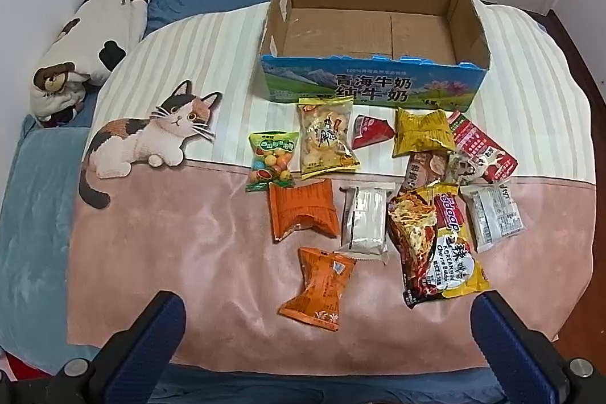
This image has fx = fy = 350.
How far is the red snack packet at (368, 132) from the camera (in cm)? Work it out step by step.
Physical size ≈ 6.6 cm
Endpoints: (353, 131), (394, 135)
Size in the image = √((394 - 353)² + (135 - 131)²) = 41 px
Depth = focal length · physical size / size in the image = 350 · 6.6 / 41 = 56.3 cm
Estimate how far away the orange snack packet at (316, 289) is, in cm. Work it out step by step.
Physical size ≈ 10.4 cm
Endpoints: (307, 323), (327, 252)
Size in the image = √((327 - 307)² + (323 - 252)²) = 74 px
Depth = focal length · physical size / size in the image = 350 · 10.4 / 74 = 49.2 cm
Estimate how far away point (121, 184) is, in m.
0.517
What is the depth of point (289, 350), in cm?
46.4
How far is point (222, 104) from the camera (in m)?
0.572
